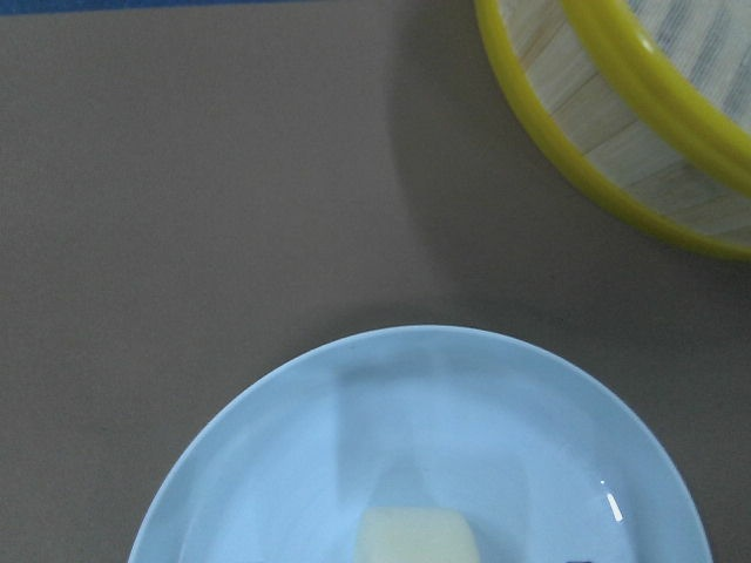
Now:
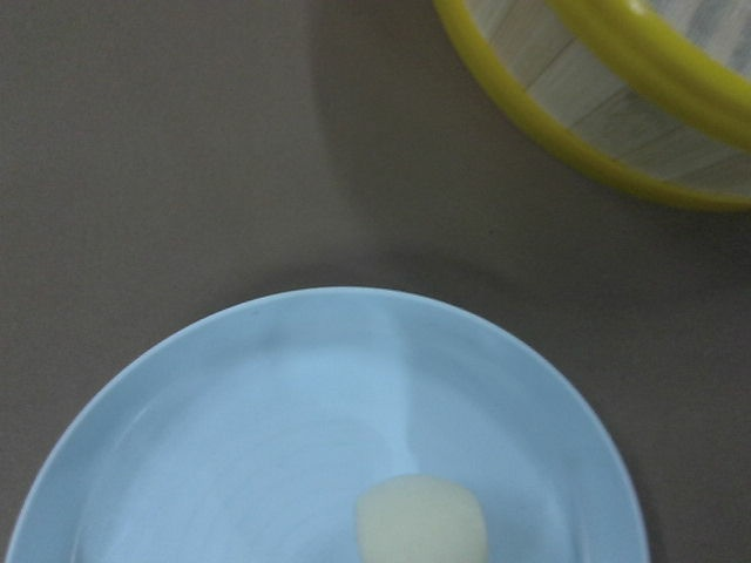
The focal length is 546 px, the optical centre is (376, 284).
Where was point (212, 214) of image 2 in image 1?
[301, 261]
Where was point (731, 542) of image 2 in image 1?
out of view
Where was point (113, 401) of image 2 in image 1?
[222, 432]
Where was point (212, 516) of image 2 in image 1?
[301, 538]
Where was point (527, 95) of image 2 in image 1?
[585, 159]
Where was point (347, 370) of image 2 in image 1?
[424, 403]
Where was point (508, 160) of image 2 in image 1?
[564, 213]
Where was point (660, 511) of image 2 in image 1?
[706, 535]
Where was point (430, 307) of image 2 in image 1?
[504, 348]
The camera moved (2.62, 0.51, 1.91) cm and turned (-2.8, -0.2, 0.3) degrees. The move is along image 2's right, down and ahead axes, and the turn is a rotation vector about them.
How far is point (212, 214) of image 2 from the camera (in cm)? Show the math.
Match in image 1: (301, 261)
Lens distortion: small
Corrected for the turn = (301, 261) rotated by (2.8, 0.2, -0.3) degrees = (303, 235)
Shift in x = 303 - 212 = 91 px
Pixels from centre = 303 - 376 = -73 px
Depth = (focal length × move right - pixels from centre × move ahead) / shift = (546 × 2.62 - (-73) × 1.91) / 91 = (1430.52 - (-139.43)) / 91 = 1569.95 / 91 = 17.3 cm
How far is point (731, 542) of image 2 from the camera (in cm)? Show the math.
Match in image 1: out of view, so can't triangulate
Estimated depth ≈ 18.3 cm
